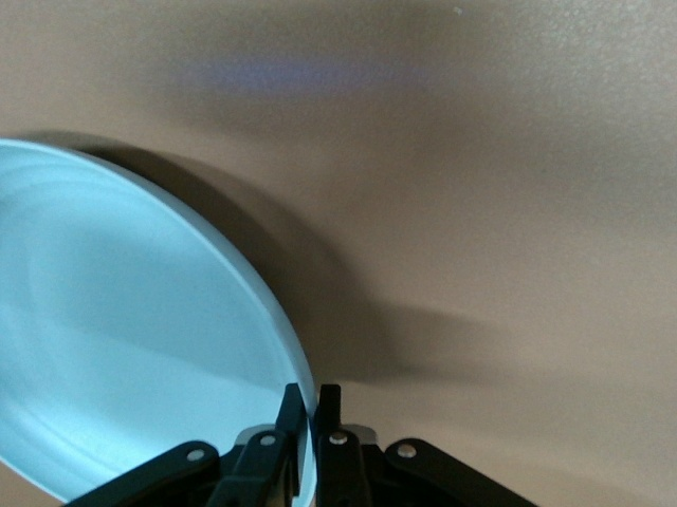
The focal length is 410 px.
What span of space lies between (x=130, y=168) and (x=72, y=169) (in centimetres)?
2.0

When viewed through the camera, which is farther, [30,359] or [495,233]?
[30,359]

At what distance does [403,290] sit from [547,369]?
2.32 inches

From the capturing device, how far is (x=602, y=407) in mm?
147

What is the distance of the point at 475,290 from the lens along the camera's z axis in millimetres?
137

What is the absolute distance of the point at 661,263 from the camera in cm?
12.0

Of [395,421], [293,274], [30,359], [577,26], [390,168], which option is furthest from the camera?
[30,359]

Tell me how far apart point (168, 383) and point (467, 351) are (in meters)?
0.133

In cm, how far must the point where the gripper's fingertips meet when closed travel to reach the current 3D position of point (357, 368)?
2.2

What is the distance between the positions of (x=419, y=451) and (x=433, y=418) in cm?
6.4

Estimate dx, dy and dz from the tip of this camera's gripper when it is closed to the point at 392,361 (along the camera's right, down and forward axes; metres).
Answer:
(0.031, -0.018, -0.005)

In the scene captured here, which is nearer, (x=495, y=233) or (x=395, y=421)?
(x=495, y=233)

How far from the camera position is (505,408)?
15.7 centimetres

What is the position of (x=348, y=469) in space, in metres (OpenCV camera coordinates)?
(0.002, 0.052, 0.098)

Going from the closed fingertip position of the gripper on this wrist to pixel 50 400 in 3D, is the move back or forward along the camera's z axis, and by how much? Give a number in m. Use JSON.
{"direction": "forward", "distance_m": 0.047}

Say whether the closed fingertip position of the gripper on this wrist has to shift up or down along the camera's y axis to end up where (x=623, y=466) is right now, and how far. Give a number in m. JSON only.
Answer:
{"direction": "down", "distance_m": 0.022}

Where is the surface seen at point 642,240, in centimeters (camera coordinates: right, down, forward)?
(8.8, -0.4, 11.8)

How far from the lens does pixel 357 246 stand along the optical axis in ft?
0.457

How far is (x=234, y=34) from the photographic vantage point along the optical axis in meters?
0.116

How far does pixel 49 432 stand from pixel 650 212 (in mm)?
284

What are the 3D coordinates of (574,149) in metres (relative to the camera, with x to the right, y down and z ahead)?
(0.064, -0.029, 0.111)

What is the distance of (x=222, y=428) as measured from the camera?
0.188 m

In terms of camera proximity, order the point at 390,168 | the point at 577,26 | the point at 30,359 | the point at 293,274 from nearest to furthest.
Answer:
1. the point at 577,26
2. the point at 390,168
3. the point at 293,274
4. the point at 30,359

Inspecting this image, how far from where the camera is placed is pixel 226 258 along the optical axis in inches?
5.22

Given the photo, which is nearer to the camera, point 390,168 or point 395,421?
point 390,168

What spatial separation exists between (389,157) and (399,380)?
3.49 inches

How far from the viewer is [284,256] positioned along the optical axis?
14.7 cm
